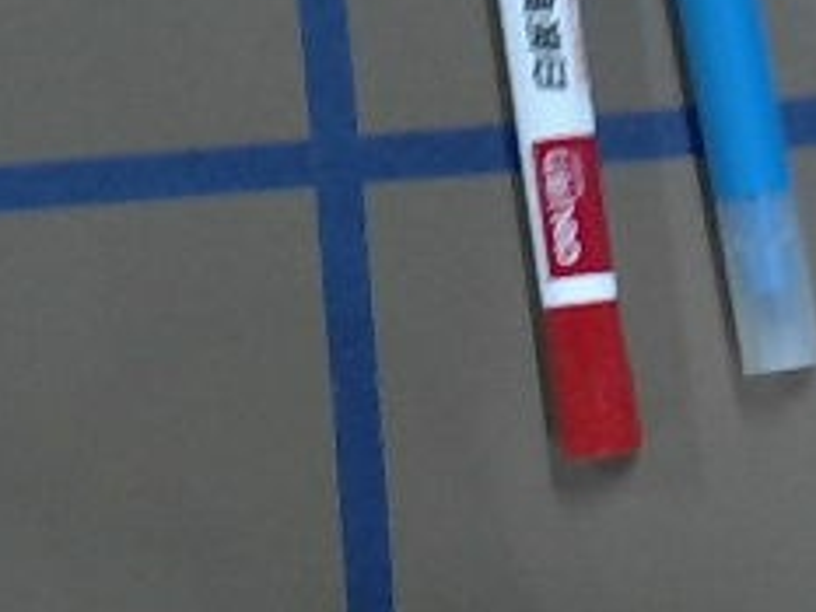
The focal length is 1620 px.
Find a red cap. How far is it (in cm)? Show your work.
Pixel: (590, 375)
Opposite edges: (575, 305), (603, 456)
Span in pixels = √((603 - 575)² + (456 - 305)²) = 154 px
True span ≈ 3.0 cm
Depth = focal length × true span / span in pixels = 1620 × 3.0 / 154 = 31.6 cm
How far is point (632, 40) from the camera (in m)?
0.324
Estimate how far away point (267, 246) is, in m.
0.334
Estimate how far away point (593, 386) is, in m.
0.316
